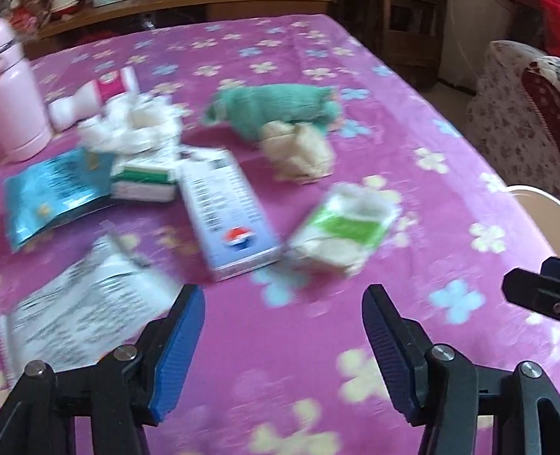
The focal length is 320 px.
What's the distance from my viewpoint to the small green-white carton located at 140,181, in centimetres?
22.0 cm.

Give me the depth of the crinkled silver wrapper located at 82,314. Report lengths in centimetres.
15.8 cm.

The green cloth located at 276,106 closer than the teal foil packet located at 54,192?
No.

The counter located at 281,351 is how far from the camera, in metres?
0.183 m.

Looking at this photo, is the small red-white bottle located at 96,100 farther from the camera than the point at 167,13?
No.

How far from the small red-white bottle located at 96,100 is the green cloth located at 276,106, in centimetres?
21.5 cm.

